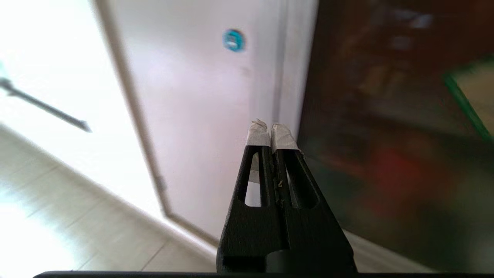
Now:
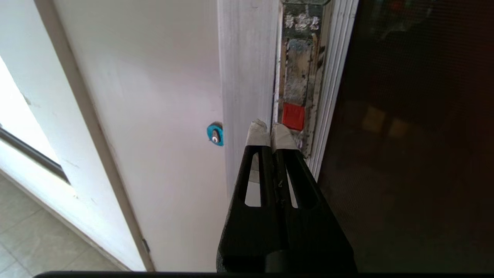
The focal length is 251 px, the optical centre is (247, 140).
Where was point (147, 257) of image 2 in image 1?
[162, 196]
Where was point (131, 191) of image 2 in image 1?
[149, 125]
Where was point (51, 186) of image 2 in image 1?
[69, 137]
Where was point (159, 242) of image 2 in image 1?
[174, 175]
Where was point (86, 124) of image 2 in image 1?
[110, 55]
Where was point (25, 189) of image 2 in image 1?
[41, 148]
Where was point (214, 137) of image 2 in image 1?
[230, 42]
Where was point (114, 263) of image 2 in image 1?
[129, 209]
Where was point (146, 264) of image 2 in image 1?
[161, 203]
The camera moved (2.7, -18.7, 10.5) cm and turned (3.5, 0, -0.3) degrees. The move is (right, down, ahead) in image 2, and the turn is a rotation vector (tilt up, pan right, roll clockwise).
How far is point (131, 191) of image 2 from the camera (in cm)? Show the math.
Same point in image 1: (149, 125)
Lens distortion: small
Corrected for the turn = (149, 125) rotated by (-3.5, 0, 0.3) degrees = (149, 140)
Shift in y = 140 - 191 = -51 px
Pixels from centre = 140 - 140 = 0 px
Depth = (focal length × move down - pixels from centre × move ahead) / shift = (251 × (-18.7) - 0 × 10.5) / (-51) = (-4693.7 - 0) / (-51) = -4693.7 / (-51) = 92.0 cm
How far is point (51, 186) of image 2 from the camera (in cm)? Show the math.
Same point in image 1: (69, 137)
Lens distortion: small
Corrected for the turn = (69, 137) rotated by (-3.5, 0, 0.3) degrees = (69, 151)
Shift in y = 151 - 186 = -35 px
Pixels from centre = 151 - 140 = 11 px
Depth = (focal length × move down - pixels from centre × move ahead) / shift = (251 × (-18.7) - 11 × 10.5) / (-35) = (-4693.7 - 115.5) / (-35) = -4809.2 / (-35) = 137.4 cm
